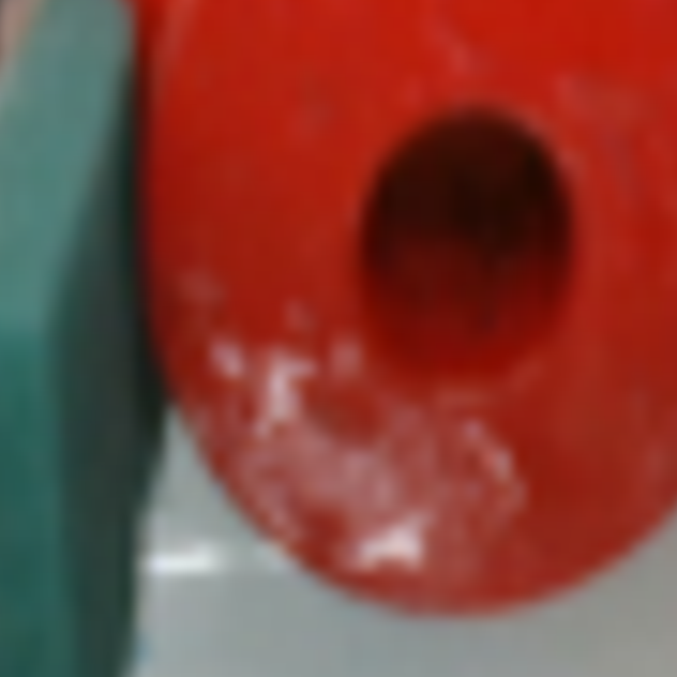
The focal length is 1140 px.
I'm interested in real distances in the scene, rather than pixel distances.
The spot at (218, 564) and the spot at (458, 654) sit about 79 mm from each other.
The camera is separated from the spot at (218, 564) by 324 mm.
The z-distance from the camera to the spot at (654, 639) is 340 mm.
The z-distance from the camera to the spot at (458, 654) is 338 mm.
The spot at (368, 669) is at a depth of 339 mm.
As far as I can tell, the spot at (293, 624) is 334 mm from the camera.
